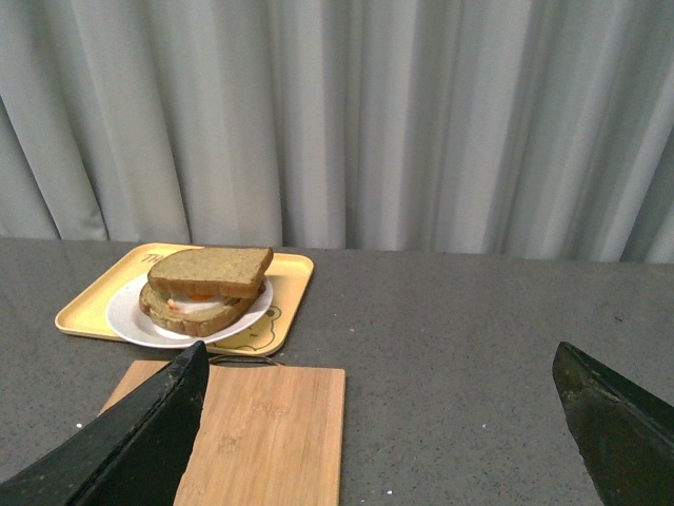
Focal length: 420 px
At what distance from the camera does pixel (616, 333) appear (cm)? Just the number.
53
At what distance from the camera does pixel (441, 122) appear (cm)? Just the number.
65
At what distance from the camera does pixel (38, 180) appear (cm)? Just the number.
68
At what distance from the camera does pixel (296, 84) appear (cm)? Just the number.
60
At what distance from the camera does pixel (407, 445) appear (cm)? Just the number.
39
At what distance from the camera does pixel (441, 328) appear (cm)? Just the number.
54
